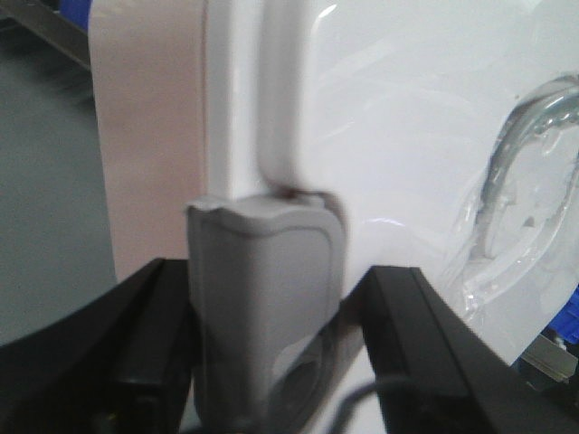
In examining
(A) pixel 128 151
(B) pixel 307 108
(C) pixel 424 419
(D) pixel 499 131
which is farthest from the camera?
(D) pixel 499 131

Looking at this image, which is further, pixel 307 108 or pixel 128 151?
pixel 128 151

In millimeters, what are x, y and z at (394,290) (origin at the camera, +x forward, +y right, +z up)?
(100, 26, -21)

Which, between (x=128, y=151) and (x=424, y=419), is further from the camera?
(x=128, y=151)

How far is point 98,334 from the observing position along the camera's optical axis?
7.6cm

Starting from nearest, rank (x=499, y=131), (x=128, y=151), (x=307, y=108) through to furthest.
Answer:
(x=307, y=108) → (x=128, y=151) → (x=499, y=131)

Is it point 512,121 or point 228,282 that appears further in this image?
point 512,121

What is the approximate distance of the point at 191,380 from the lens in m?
0.104

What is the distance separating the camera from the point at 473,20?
0.396ft

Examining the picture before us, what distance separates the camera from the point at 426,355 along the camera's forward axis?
0.079 m

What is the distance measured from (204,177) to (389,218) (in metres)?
0.053

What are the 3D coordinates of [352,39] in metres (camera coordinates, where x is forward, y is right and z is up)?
(0.094, 0.015, 0.033)

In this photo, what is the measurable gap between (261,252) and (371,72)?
0.048 m

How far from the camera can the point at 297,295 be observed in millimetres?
98

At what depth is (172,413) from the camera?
8.3 cm

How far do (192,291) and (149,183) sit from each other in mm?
35

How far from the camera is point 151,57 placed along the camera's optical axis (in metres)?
0.099

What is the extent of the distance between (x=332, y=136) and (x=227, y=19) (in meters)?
0.033

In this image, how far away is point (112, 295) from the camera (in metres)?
0.092

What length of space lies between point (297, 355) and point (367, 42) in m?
0.073

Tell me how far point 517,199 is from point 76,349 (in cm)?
17.0

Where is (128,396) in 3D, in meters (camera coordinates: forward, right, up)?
(0.075, -0.025, -0.034)

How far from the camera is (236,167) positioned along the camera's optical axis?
9.4cm
